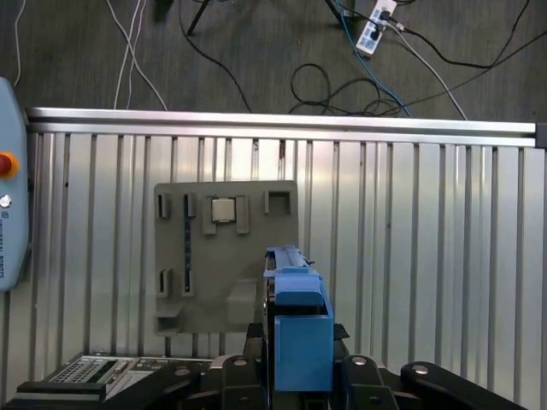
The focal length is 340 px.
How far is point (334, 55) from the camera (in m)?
1.360
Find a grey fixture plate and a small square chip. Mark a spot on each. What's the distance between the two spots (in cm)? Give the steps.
Grey fixture plate: pixel (256, 248), depth ≈ 49.0 cm
Small square chip: pixel (223, 208), depth ≈ 48.2 cm
Offset across the image ≈ 7.4 cm
Depth offset = 49.0 − 48.2 = 0.8 cm
Distance = √(offset across the image² + depth offset²) = √(7.4² + 0.8²) = 7.4 cm
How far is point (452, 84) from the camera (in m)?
1.373
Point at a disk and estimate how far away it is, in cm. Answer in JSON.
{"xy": [297, 321], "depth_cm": 12.0}
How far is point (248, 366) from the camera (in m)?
0.109
